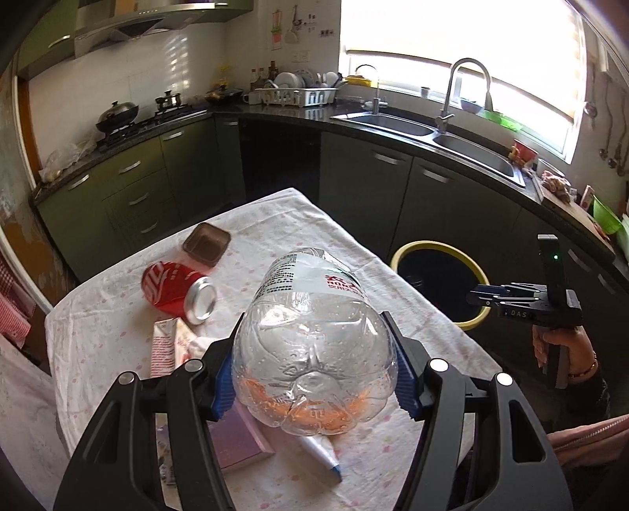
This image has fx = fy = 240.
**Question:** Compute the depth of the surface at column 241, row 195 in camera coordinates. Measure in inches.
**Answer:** around 62.0 inches

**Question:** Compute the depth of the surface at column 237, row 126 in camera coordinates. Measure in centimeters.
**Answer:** around 119.9 centimeters

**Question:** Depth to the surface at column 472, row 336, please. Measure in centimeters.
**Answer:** around 90.3 centimeters

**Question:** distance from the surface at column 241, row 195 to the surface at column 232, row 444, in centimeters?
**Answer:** around 160.6 centimeters

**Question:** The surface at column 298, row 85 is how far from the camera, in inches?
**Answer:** around 47.3 inches

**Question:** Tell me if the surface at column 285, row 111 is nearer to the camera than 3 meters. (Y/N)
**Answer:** Y

